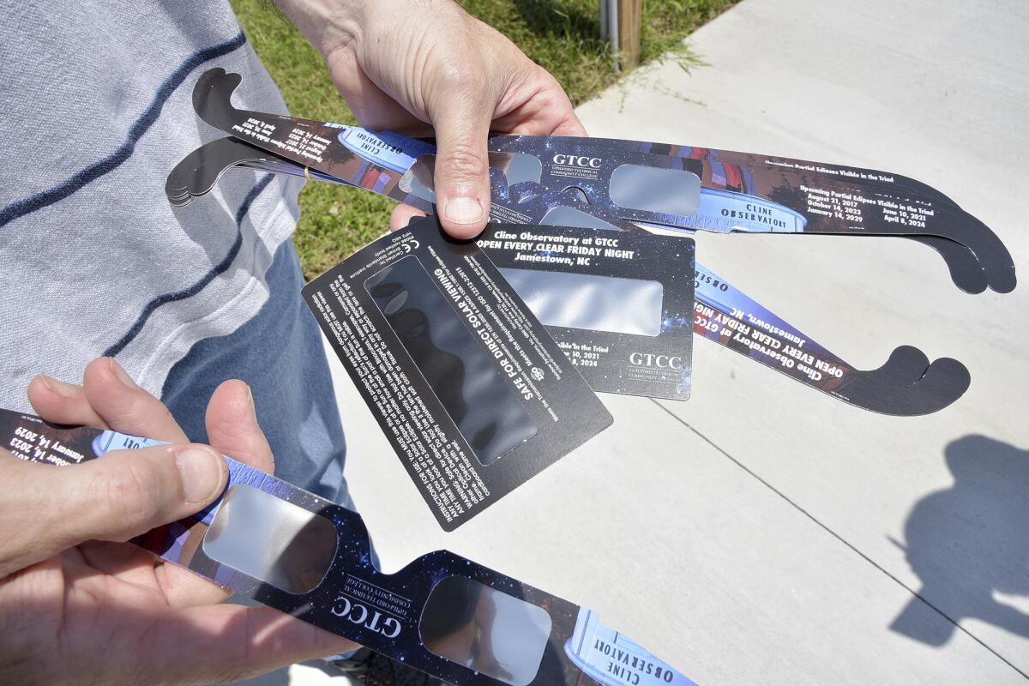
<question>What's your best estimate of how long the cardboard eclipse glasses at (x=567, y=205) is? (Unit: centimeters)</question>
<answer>36.0</answer>
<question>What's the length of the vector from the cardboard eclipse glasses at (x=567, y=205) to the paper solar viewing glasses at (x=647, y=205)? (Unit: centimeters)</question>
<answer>3.6</answer>
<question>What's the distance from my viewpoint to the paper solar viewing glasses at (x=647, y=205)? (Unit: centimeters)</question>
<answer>36.7</answer>
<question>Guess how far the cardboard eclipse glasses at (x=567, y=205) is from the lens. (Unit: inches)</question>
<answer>14.6</answer>
